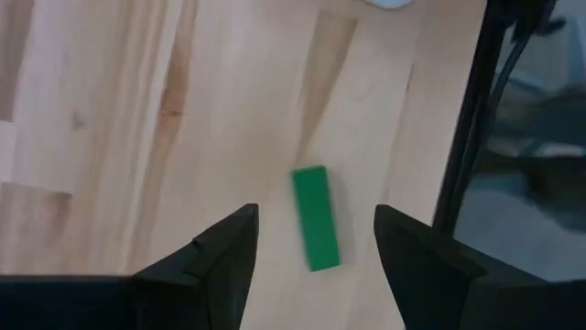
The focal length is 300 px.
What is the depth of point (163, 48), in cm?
20.7
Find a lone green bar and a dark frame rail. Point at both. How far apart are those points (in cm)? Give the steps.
Lone green bar: at (314, 218), depth ≈ 22.2 cm
Dark frame rail: at (467, 137), depth ≈ 25.4 cm
Offset across the image ≈ 14.8 cm
Depth offset = 25.4 - 22.2 = 3.2 cm
Distance = sqrt(offset across the image^2 + depth offset^2) = sqrt(14.8^2 + 3.2^2) = 15.1 cm
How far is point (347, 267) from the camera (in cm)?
24.7
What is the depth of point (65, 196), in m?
0.205
